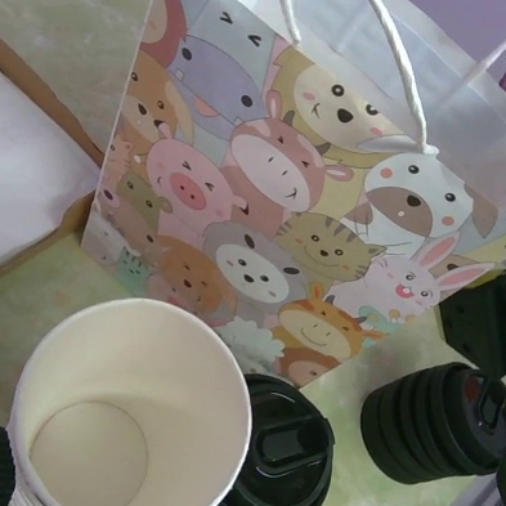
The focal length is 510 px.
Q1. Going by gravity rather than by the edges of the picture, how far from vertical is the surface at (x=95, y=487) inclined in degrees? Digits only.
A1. 87

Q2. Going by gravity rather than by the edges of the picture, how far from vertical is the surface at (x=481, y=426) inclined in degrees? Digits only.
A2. 82

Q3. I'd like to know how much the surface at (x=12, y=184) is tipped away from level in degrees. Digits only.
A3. 3

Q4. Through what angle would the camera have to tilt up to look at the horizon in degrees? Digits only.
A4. 49

